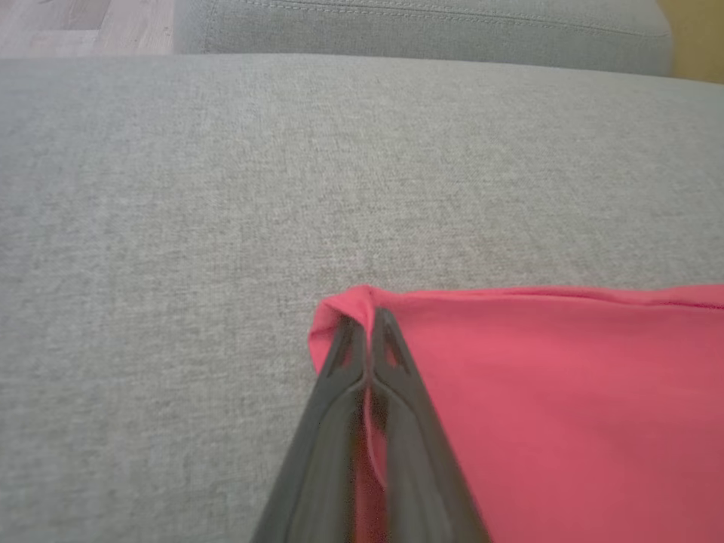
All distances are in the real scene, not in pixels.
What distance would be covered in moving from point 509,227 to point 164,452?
125 mm

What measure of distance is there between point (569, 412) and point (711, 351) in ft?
0.192

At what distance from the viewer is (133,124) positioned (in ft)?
0.474

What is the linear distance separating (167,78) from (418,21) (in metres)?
0.262

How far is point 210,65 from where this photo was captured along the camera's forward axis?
176mm

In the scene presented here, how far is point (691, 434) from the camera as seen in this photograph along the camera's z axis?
0.309 feet

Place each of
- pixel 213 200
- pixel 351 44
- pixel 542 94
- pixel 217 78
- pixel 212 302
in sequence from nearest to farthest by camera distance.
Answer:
pixel 212 302
pixel 213 200
pixel 217 78
pixel 542 94
pixel 351 44

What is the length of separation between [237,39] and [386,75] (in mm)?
205

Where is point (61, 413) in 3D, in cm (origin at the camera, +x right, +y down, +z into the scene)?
(-7.2, 3.4, 8.5)

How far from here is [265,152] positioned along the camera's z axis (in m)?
0.142

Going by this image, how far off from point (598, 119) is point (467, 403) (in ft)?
0.561

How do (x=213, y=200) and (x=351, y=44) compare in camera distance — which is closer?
(x=213, y=200)

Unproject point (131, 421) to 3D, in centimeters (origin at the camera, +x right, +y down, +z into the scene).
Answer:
(-5.5, 3.6, 8.6)

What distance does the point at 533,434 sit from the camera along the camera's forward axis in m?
0.093

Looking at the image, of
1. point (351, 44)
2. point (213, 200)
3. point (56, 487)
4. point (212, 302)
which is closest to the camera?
point (56, 487)

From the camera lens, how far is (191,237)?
11.6 cm

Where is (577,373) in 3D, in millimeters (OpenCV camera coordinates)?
(62, 30, 104)

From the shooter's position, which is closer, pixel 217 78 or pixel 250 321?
pixel 250 321

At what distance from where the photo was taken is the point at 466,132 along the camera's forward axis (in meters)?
0.165

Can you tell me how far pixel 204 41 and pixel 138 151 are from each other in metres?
0.260

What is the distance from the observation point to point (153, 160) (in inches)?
5.26

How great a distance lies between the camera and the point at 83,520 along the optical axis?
74 mm

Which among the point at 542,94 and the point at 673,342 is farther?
the point at 542,94
